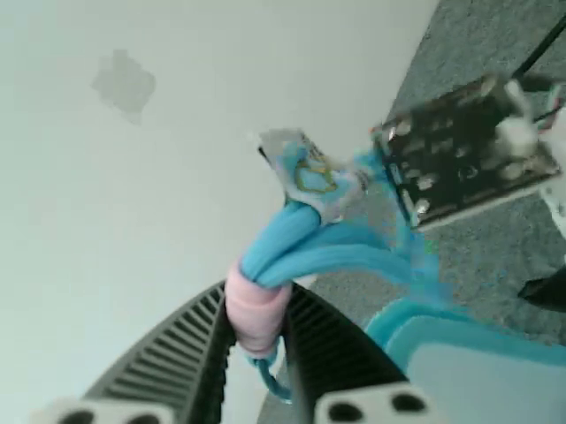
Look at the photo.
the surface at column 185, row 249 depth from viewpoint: 20.7 inches
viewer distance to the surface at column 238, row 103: 20.9 inches
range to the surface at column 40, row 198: 17.6 inches
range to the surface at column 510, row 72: 18.3 inches
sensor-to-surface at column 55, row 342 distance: 18.4 inches
